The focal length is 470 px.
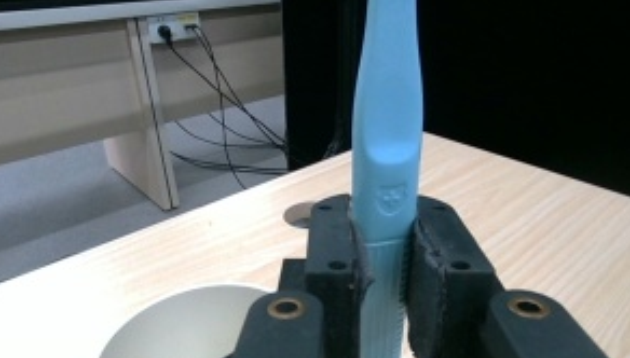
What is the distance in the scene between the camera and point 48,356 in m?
0.291

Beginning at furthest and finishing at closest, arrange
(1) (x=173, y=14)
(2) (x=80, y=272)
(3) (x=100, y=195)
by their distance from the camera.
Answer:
(3) (x=100, y=195), (1) (x=173, y=14), (2) (x=80, y=272)

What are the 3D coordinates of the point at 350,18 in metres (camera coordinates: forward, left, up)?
(1.341, -0.103, 0.453)

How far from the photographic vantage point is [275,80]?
1.831 meters

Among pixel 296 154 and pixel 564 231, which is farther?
pixel 296 154

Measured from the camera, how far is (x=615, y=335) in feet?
0.934

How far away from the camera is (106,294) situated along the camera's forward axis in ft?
1.123

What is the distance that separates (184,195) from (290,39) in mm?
772

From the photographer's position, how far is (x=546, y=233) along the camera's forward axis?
0.391 meters

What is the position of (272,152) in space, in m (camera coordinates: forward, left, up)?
(2.107, 0.184, 0.118)

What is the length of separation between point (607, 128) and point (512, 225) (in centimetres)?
51.7

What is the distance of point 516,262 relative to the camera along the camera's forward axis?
35.8cm

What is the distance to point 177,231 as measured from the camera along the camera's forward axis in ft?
1.369

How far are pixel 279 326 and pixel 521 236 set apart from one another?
0.374m

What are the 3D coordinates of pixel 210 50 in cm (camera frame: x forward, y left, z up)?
(160.0, 34.5, 42.6)

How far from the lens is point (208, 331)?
0.200m

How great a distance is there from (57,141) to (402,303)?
1548 millimetres

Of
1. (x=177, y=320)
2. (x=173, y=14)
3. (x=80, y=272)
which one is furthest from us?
(x=173, y=14)

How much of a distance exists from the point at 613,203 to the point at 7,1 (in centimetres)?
98.9

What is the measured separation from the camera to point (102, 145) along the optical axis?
90.52 inches

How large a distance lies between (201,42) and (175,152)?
2.224ft

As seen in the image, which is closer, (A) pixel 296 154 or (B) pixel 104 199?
(A) pixel 296 154

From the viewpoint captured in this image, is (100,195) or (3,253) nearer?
(3,253)
